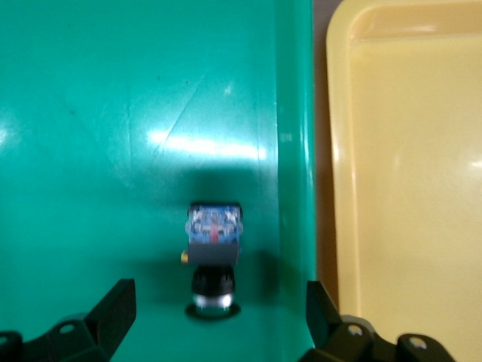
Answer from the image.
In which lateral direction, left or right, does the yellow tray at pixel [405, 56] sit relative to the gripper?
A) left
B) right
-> B
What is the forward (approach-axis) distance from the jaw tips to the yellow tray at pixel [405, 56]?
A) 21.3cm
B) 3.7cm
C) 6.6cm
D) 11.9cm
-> C
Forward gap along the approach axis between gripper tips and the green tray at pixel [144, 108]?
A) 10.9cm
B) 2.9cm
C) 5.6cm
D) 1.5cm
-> C
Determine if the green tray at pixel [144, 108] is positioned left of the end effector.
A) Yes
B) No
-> A
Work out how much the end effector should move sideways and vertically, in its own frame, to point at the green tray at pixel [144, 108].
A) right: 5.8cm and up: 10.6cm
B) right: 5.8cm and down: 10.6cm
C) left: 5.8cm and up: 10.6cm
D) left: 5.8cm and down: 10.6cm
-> C
